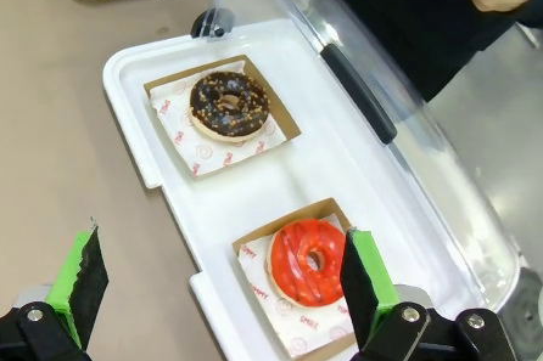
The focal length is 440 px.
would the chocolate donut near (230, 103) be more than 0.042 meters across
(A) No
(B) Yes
B
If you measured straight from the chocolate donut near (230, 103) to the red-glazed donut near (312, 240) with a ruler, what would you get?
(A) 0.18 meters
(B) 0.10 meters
A
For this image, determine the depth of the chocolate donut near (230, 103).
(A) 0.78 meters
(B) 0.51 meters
B
